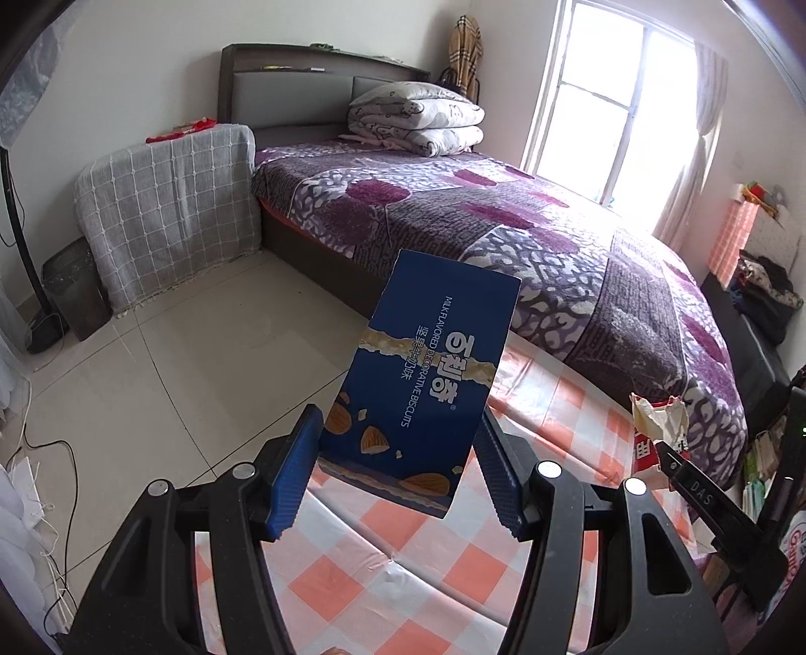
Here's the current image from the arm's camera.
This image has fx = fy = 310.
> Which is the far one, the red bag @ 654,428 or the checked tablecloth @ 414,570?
the checked tablecloth
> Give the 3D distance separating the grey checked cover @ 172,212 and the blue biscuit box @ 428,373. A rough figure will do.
1077 millimetres
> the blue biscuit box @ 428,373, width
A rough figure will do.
51 millimetres
